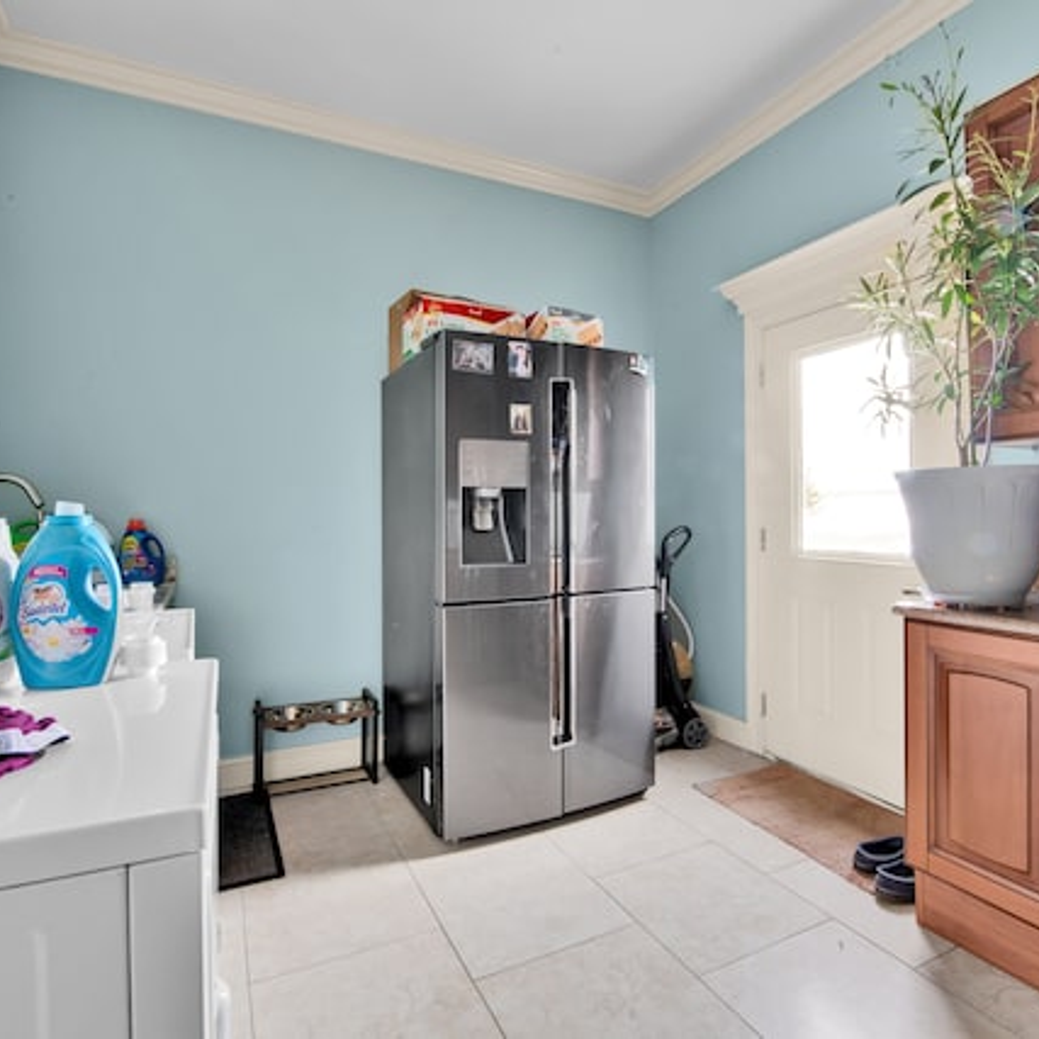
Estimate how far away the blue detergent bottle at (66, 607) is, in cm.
100.2
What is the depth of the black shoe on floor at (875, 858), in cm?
207.2
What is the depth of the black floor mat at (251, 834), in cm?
228.3
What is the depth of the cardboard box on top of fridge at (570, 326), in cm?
249.4
